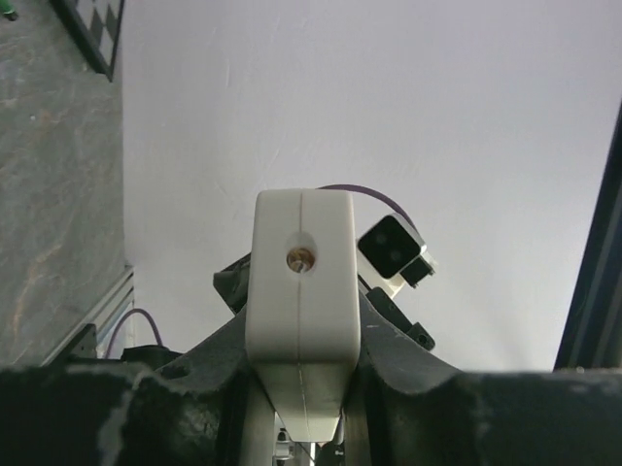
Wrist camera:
Find the distance between pixel (11,195) and the camera. (Unit: cm)
Answer: 39.3 cm
What's the length of the vector from pixel (30,357) to pixel (382,409) in cm?
Answer: 50.5 cm
I'd like the distance from the camera to pixel (466,289). (Unit: cm)
Answer: 88.2 cm
